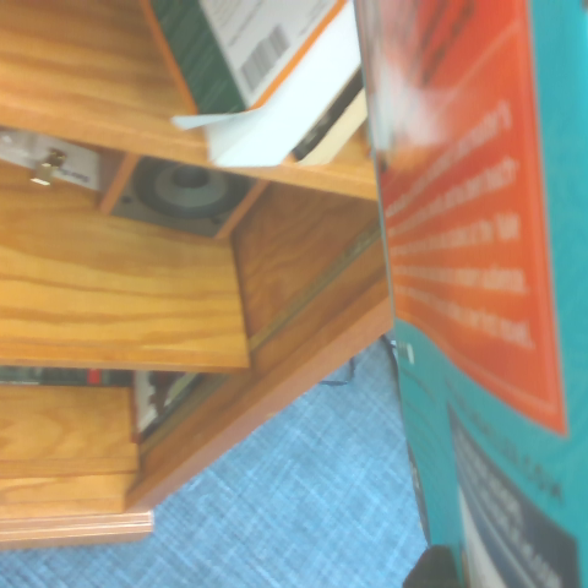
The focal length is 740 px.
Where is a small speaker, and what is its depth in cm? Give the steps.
Pixel: (191, 199)
Edges: (126, 183), (234, 208)
Apparent span = √((234 - 126)² + (208 - 183)²) = 111 px
Actual span ≈ 11.6 cm
Distance = focal length × actual span / apparent span = 740 × 11.6 / 111 = 77.3 cm
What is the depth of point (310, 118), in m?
0.450
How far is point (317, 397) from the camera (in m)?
1.358
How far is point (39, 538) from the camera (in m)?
0.965
